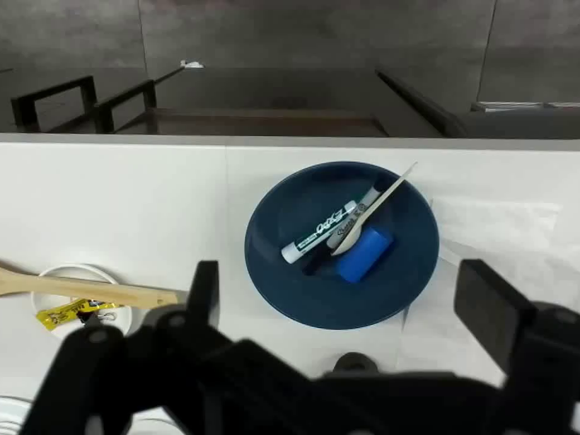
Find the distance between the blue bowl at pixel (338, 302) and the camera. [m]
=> 0.467
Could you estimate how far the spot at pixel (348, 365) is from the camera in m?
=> 0.527
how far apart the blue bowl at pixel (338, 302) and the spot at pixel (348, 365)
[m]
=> 0.106
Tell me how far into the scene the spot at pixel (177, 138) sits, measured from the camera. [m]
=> 0.459
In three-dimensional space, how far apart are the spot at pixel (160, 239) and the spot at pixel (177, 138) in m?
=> 0.114
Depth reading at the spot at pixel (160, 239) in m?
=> 0.483
